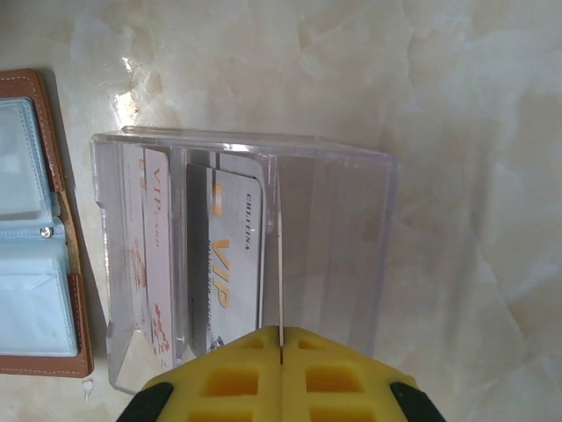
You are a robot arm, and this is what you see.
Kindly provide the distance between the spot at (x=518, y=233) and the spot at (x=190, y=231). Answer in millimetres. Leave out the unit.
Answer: 138
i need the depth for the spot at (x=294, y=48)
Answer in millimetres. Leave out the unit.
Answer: 144
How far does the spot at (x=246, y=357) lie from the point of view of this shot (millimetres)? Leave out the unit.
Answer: 74
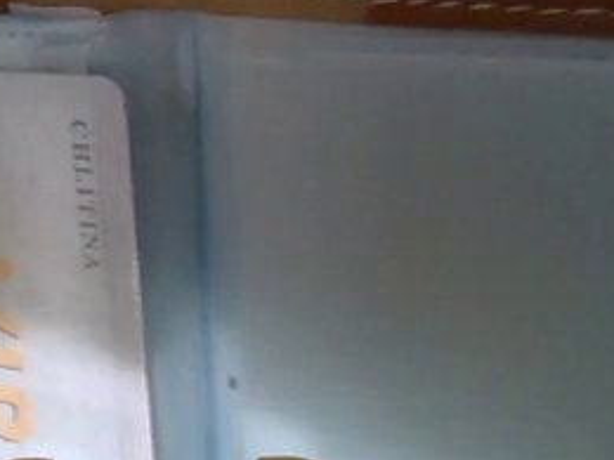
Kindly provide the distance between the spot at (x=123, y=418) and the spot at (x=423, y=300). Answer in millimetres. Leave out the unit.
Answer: 39
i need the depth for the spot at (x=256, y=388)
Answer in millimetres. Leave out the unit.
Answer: 110
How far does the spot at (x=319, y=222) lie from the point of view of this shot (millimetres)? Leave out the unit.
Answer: 101
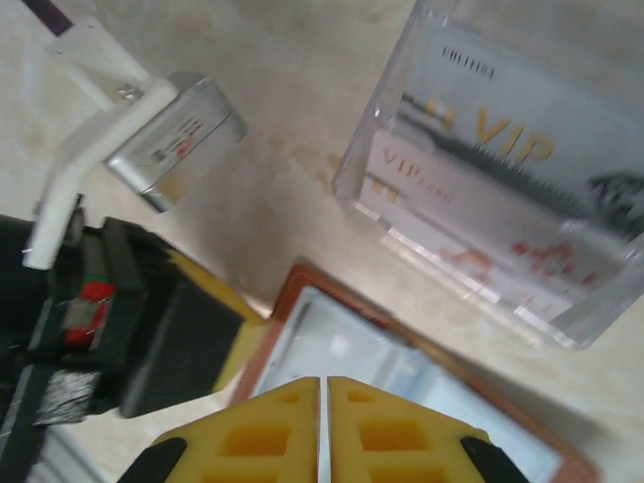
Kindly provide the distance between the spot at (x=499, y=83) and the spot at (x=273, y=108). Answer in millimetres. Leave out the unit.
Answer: 122
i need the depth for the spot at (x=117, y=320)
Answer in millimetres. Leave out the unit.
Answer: 112
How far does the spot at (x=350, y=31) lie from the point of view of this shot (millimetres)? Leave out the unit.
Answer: 191
